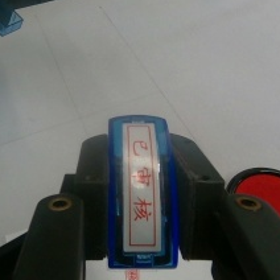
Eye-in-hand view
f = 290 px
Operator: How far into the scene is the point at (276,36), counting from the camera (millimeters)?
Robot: 373 millimeters
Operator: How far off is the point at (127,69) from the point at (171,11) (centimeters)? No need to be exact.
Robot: 13 centimeters
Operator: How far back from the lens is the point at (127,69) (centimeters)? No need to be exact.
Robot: 34 centimeters
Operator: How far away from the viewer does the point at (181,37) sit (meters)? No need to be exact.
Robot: 0.37 meters
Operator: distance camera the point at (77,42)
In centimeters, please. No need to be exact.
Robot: 37 centimeters
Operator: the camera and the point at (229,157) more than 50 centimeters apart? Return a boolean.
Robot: False
